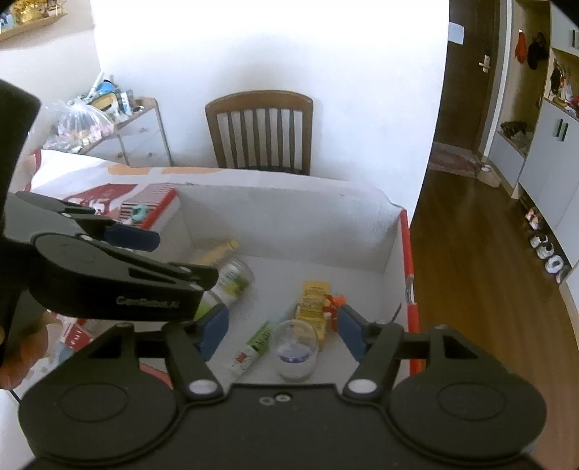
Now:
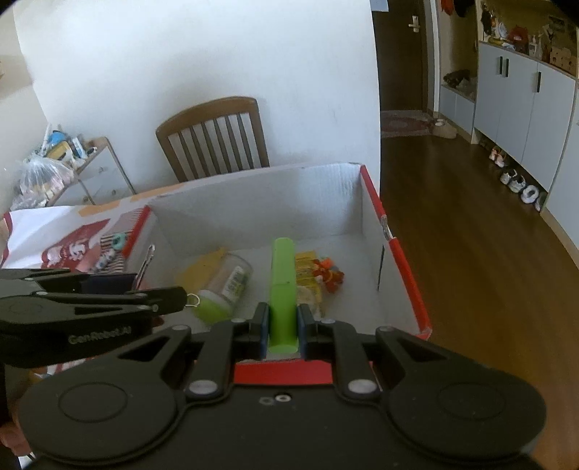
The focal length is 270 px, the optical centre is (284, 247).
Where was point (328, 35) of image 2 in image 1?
[399, 55]
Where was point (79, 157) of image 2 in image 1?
[123, 112]
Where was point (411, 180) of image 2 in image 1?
[444, 219]
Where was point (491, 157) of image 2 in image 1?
[527, 217]
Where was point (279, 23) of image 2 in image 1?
[353, 30]
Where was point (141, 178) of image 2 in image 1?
[181, 147]
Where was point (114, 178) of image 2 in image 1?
[154, 141]
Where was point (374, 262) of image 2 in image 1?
[387, 312]
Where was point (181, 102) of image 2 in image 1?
[237, 84]
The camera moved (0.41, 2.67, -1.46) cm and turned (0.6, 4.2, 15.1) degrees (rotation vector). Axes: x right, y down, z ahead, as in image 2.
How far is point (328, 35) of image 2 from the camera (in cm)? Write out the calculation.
Match in image 1: (399, 55)
Lens distortion: too large to triangulate
Depth by eye ≈ 80.1 cm
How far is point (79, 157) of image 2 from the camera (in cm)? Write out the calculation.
Match in image 1: (123, 112)
Lens distortion: too large to triangulate
Depth by eye ≈ 89.3 cm
